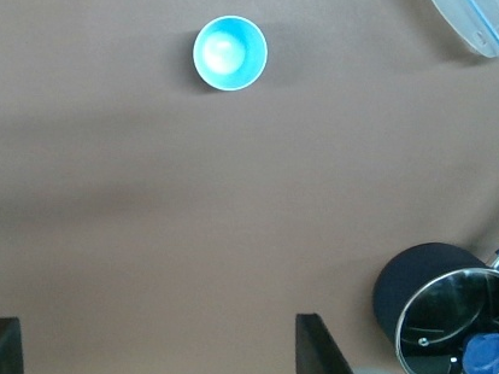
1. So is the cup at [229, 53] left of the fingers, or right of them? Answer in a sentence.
The cup at [229, 53] is positioned to the gripper's right.
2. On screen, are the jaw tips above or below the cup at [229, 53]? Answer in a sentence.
The jaw tips appear below the cup at [229, 53] in the photo.
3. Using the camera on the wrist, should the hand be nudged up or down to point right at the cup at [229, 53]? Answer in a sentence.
In the wrist camera frame, the gripper points at the cup at [229, 53] by going up.
